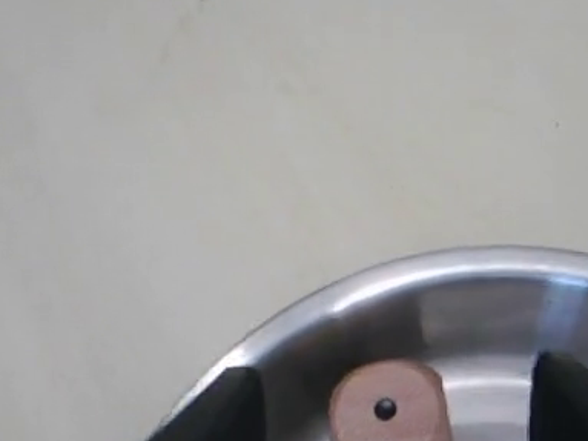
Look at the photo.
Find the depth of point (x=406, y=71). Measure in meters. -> 0.287
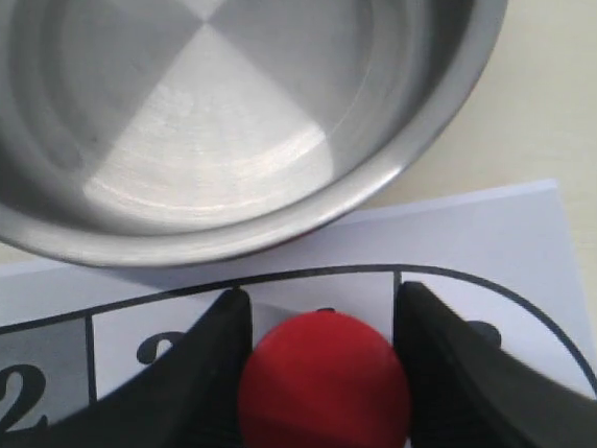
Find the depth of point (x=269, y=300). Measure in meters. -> 0.159
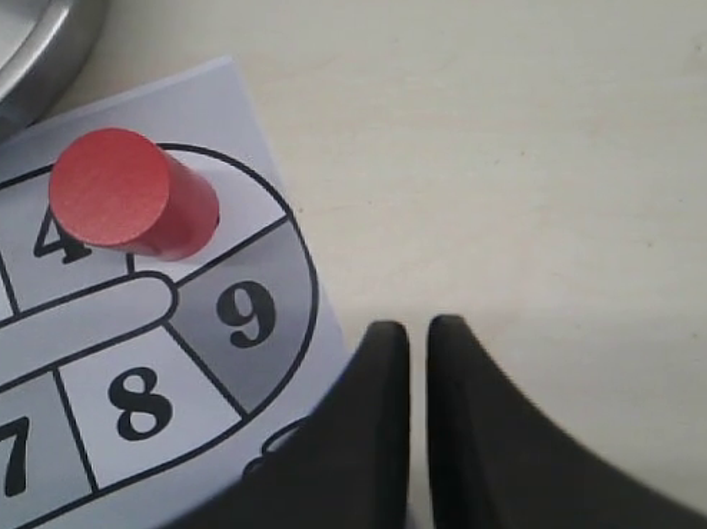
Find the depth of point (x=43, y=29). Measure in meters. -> 0.216
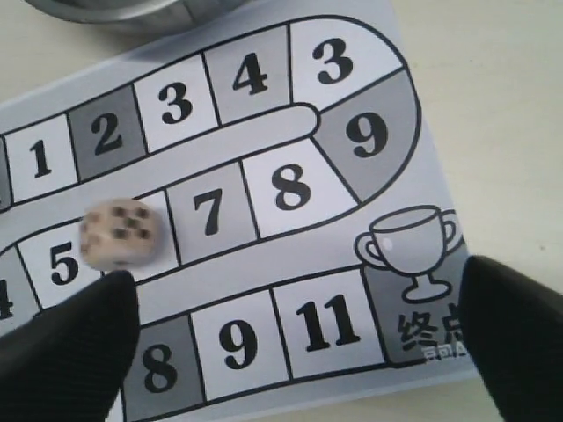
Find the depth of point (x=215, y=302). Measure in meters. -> 0.225
